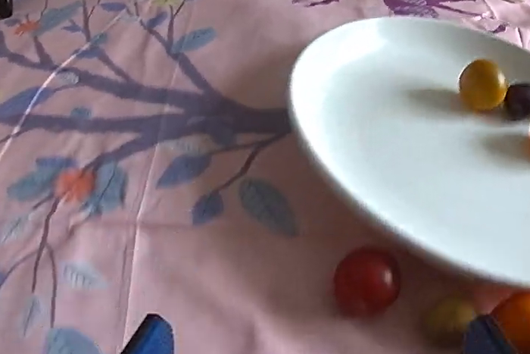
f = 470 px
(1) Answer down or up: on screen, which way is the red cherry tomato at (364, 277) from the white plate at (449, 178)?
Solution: down
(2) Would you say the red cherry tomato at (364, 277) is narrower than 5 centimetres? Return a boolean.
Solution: true
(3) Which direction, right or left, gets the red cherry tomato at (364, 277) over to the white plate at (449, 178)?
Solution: right
